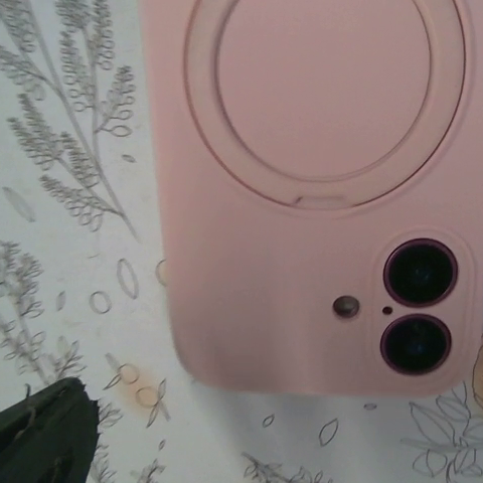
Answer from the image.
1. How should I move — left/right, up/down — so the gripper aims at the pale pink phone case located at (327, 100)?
That's 0.5 centimetres to the right and 6.0 centimetres up.
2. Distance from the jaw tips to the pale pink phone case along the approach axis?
Estimated 2.5 centimetres.
